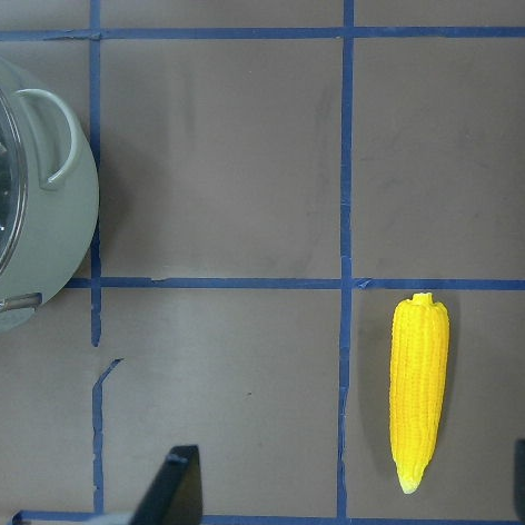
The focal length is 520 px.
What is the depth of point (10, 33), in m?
0.493
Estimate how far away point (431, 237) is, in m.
0.495
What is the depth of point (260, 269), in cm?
50.1
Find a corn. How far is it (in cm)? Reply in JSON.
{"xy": [421, 322], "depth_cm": 45.6}
